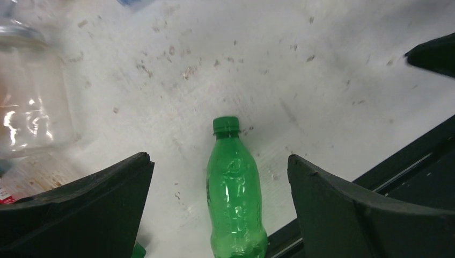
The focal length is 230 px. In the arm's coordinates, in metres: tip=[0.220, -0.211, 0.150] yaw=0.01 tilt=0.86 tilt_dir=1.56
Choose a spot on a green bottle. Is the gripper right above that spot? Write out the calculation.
Green bottle: at (234, 199)
Where the gripper would land: (220, 145)
Offset right in the picture ≈ 0.014 m
Offset up in the picture ≈ -0.053 m
Picture right, in the arm's axes = (cos(yaw), sin(yaw)) = (cos(0.01), sin(0.01)) = (1.000, 0.010)
Picture up, in the arm's axes = (-sin(yaw), cos(yaw)) = (-0.010, 1.000)
Move = offset right × picture right + offset up × picture up = 0.014 × (1.000, 0.010) + (-0.053) × (-0.010, 1.000) = (0.015, -0.053) m
Target = tip + move = (0.220, -0.211) + (0.015, -0.053) = (0.235, -0.264) m
Length of the move = √(0.015² + (-0.053)²) = 0.055 m
Lined up (within 0.02 m)? 0.055 ≥ 0.02, so no
